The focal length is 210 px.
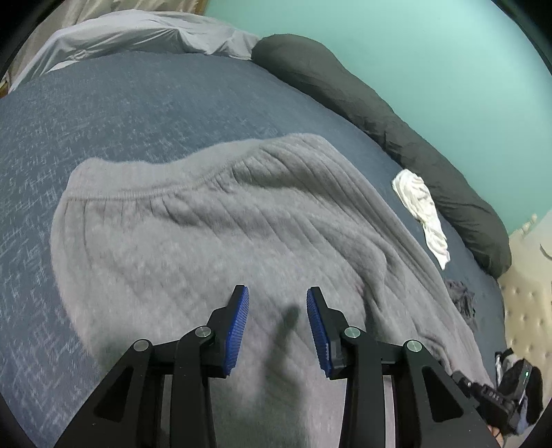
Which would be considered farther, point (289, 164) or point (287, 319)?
point (289, 164)

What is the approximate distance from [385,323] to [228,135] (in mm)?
312

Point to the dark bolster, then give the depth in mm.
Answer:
(380,113), 711 mm

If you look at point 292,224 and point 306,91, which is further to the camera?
point 306,91

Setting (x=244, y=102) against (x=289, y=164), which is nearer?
(x=289, y=164)

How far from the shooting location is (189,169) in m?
0.183

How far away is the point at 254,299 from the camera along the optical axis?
0.449 ft

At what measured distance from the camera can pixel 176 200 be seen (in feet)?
0.517

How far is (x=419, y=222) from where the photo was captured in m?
0.517

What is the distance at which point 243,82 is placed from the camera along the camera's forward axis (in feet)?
1.669

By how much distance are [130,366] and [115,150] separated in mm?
222

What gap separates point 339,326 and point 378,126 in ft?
2.903

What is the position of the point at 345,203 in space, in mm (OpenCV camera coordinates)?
(95, -44, 285)

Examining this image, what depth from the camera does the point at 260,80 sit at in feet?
1.999

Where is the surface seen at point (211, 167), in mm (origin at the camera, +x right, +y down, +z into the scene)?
(-64, -66, 194)

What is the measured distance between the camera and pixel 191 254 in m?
0.134

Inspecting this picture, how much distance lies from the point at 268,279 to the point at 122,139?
0.229m

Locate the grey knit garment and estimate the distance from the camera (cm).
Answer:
[242, 224], 17.5 cm

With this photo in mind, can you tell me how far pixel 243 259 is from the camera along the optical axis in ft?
0.501
